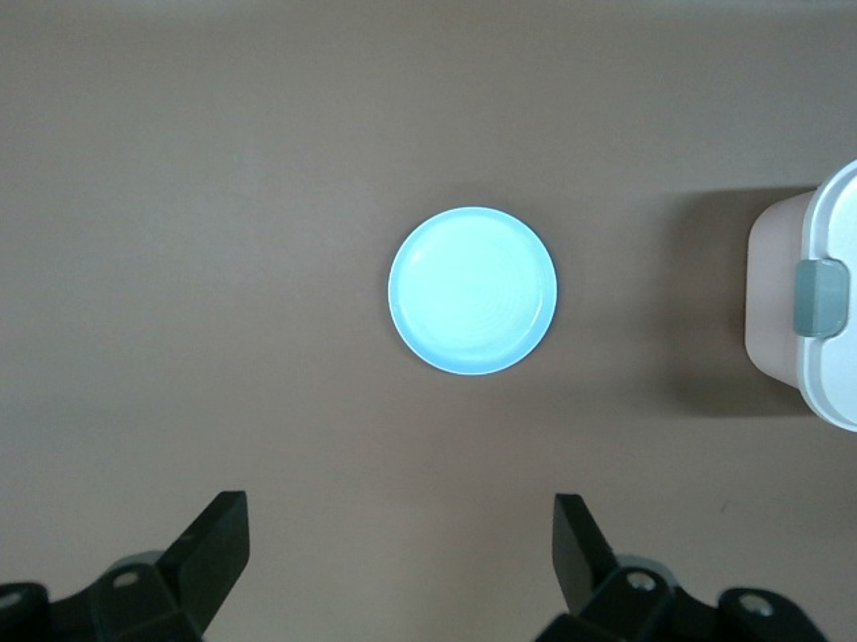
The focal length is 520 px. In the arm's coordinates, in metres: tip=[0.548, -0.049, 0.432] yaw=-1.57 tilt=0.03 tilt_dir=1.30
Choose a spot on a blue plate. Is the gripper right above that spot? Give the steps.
Blue plate: pixel (472, 293)
Spot straight below the gripper: (435, 351)
Gap right in the picture ≈ 0.042 m
Gap up in the picture ≈ 0.065 m
Picture right, in the arm's axes = (cos(yaw), sin(yaw)) = (cos(-1.57), sin(-1.57)) = (0.001, -1.000)
Picture up, in the arm's axes = (-sin(yaw), cos(yaw)) = (1.000, 0.001)
Move = gap right · picture right + gap up · picture up = 0.042 · (0.001, -1.000) + 0.065 · (1.000, 0.001) = (0.065, -0.042) m
Goal = tip + move = (0.548, -0.049) + (0.065, -0.042) = (0.613, -0.091) m
Length of the move = √(0.065² + (-0.042)²) = 0.077 m
Lined up (within 0.02 m)? 0.077 ≥ 0.02, so no
